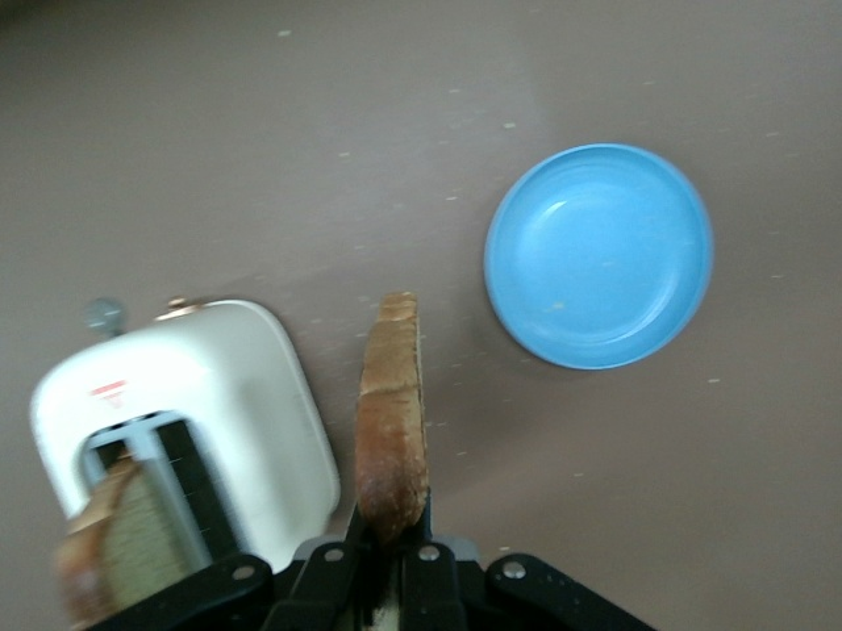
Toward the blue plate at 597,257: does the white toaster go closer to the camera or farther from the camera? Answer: farther
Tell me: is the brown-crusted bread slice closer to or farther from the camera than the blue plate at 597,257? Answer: closer
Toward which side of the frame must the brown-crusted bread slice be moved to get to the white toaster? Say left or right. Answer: left
